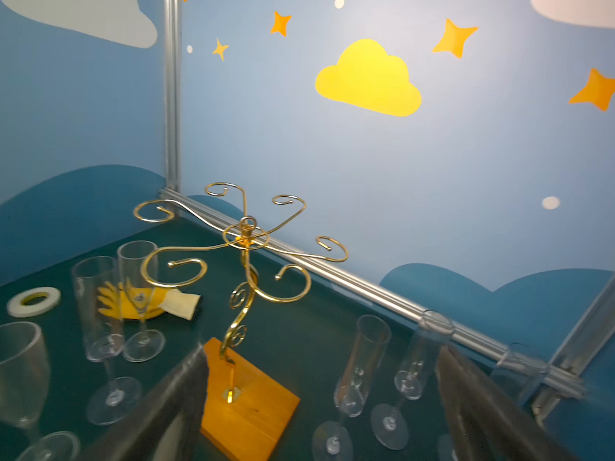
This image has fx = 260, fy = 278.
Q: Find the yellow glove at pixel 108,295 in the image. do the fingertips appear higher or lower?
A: In the image, the fingertips appear lower than the yellow glove at pixel 108,295.
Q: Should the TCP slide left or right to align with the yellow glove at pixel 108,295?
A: Relative to my fingers, the yellow glove at pixel 108,295 is on my left.
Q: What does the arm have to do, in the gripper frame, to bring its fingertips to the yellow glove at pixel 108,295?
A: The TCP reaches the yellow glove at pixel 108,295 after a tool-frame translation of 288mm left, 163mm down and 208mm forward.
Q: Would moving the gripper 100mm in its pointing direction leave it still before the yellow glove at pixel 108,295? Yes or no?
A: yes
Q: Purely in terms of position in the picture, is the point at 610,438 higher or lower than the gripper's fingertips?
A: In the picture, the point at 610,438 appears lower than the gripper's fingertips.
